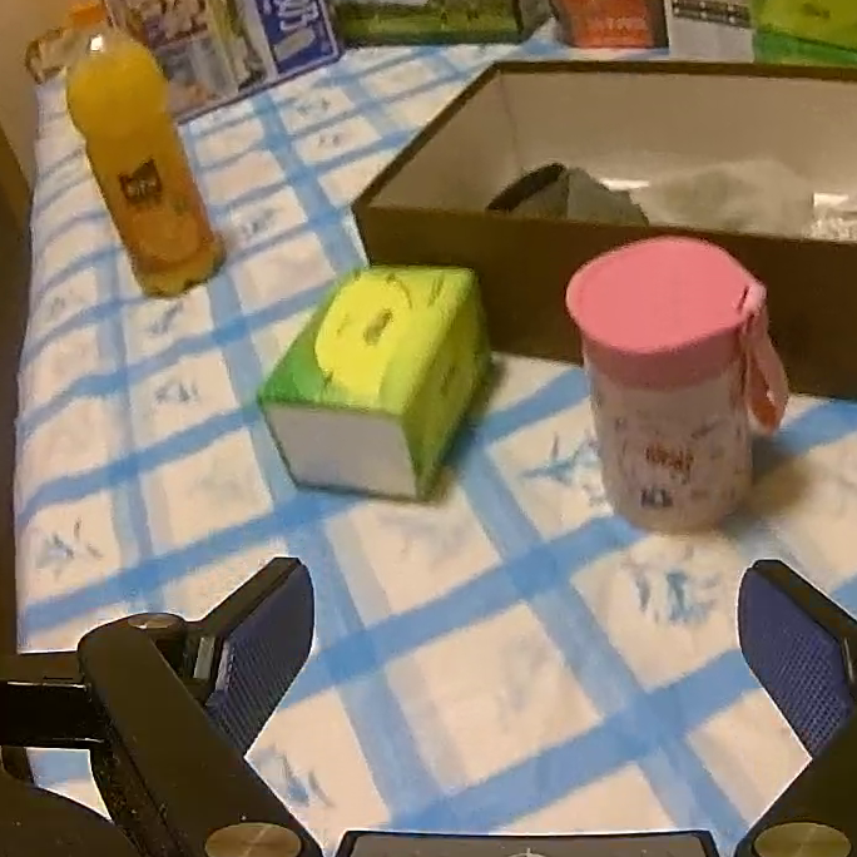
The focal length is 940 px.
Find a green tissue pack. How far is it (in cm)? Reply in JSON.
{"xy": [376, 381], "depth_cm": 53.2}
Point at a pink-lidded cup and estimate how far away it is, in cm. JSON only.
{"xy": [674, 381], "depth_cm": 44.3}
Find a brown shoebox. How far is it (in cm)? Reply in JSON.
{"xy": [525, 275], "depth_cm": 59.5}
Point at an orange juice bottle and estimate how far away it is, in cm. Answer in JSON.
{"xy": [144, 169], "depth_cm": 74.4}
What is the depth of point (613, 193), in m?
0.69
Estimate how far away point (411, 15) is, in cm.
116.2
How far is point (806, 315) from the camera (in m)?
0.53
